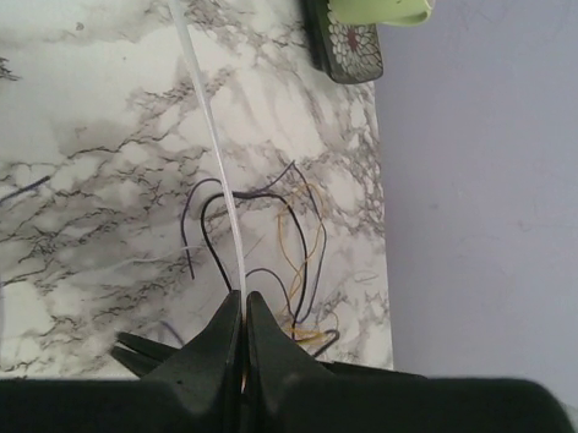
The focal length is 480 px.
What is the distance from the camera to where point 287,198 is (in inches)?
18.35

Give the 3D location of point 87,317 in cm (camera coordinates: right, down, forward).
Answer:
(-11.2, 5.6, 25.6)

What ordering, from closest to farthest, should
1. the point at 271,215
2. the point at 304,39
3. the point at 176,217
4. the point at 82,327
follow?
the point at 82,327 → the point at 176,217 → the point at 271,215 → the point at 304,39

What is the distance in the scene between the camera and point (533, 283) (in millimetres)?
705

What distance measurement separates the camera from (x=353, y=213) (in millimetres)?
615

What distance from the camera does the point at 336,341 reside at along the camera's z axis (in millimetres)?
543

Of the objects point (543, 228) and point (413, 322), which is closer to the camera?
point (543, 228)

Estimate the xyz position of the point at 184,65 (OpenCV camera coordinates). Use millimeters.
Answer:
(-76, -109, 345)

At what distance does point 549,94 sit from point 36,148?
2.224 feet

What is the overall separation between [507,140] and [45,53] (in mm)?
646

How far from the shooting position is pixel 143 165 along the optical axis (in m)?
0.303

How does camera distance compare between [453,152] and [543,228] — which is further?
[453,152]

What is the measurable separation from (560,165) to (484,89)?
0.494 ft

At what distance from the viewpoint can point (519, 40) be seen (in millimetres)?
708

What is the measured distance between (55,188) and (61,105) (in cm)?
4.6

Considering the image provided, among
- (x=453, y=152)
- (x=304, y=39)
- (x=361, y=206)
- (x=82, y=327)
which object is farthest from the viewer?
(x=453, y=152)

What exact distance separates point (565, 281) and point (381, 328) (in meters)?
0.261

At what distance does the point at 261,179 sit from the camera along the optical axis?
428 mm

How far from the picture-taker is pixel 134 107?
300mm

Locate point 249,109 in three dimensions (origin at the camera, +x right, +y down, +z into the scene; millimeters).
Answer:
(-35, -92, 418)

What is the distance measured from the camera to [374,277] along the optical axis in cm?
66.8

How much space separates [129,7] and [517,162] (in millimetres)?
594

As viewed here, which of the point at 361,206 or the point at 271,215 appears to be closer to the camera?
the point at 271,215
